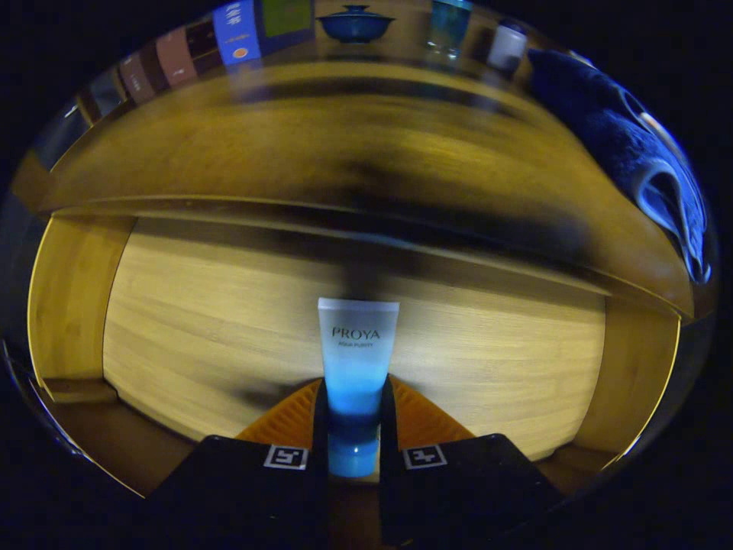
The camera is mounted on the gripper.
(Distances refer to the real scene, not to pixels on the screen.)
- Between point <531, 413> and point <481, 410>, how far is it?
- ~5.3 centimeters
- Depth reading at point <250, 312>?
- ~12.4 centimeters
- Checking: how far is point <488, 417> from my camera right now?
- ~12.8 centimeters
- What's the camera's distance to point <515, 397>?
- ~12.8 centimeters
